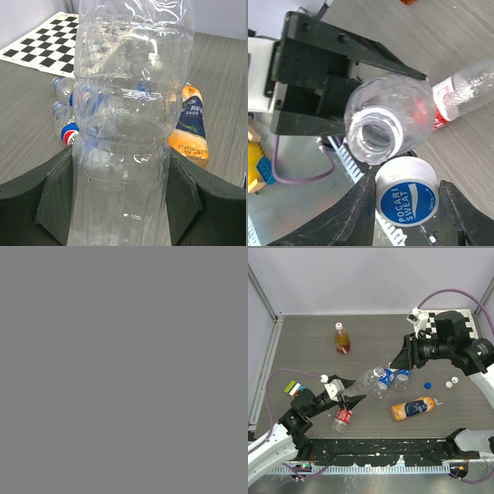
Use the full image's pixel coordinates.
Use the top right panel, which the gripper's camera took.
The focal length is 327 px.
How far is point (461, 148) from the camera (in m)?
0.52
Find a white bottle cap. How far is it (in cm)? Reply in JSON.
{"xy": [407, 192], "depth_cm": 13.9}
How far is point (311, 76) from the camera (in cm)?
30.2
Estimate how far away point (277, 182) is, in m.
0.77
